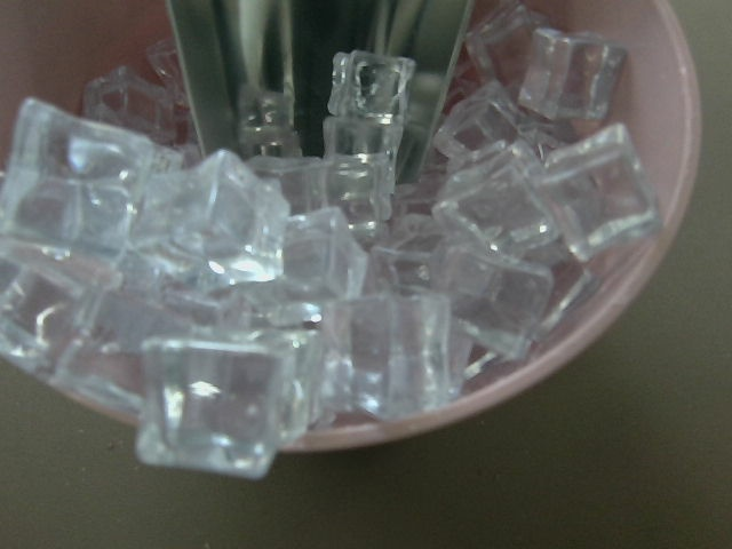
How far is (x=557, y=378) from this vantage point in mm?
201

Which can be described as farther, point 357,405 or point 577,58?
point 577,58

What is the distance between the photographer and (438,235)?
7.00 inches

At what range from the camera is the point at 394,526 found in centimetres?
18.1

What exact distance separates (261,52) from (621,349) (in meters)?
0.17

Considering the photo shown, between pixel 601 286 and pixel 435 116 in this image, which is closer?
pixel 601 286

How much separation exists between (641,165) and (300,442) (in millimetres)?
111

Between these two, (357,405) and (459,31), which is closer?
(357,405)

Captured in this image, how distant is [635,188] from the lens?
13.6cm

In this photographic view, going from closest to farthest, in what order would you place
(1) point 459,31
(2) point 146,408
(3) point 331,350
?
(2) point 146,408 < (3) point 331,350 < (1) point 459,31

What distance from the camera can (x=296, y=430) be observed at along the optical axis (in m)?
0.11

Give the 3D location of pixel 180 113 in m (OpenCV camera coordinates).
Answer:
(-0.069, -0.061, 0.196)

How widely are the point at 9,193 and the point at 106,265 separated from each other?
0.03m

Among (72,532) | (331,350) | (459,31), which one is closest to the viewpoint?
(331,350)

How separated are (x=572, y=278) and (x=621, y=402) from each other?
0.247ft

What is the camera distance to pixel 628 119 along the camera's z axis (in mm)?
157

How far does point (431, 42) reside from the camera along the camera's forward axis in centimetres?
16.1

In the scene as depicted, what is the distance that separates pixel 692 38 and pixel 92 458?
333 mm

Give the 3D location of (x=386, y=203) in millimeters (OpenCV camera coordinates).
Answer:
(6, -24, 173)

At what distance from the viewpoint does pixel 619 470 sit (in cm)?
18.7

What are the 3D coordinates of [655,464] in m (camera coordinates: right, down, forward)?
(0.103, 0.066, 0.188)

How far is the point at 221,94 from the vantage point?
0.549 feet

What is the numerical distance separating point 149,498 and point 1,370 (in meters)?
0.08
